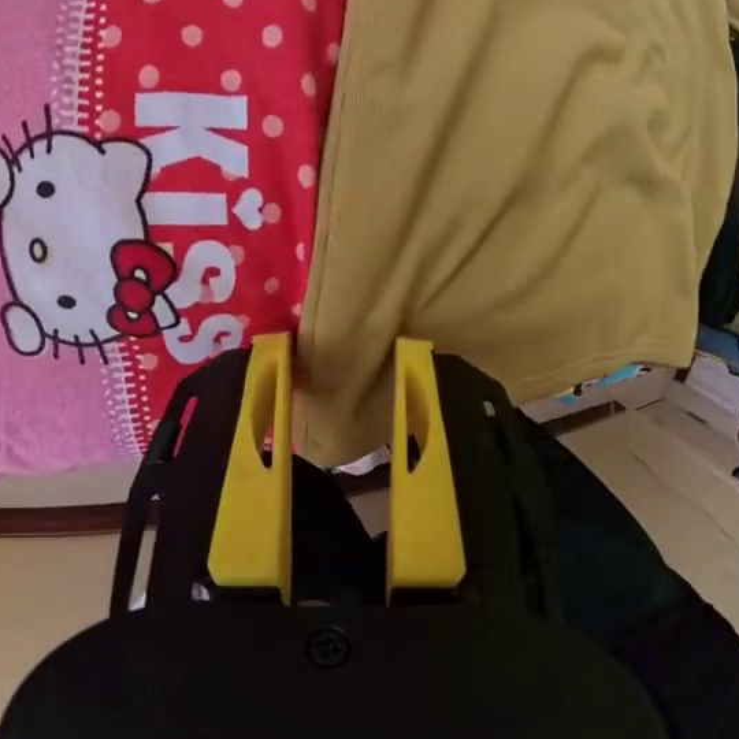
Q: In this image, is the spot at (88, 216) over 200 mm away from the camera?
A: no
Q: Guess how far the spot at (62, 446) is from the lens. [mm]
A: The depth of the spot at (62, 446) is 149 mm.
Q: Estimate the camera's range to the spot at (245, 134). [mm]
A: From the look of it, the spot at (245, 134) is 117 mm from the camera.
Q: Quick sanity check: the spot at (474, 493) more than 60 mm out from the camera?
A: yes
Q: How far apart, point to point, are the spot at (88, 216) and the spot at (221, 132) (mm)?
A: Going straight from the spot at (88, 216) to the spot at (221, 132) covers 57 mm.
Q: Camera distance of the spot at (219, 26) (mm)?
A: The camera is separated from the spot at (219, 26) by 95 mm.
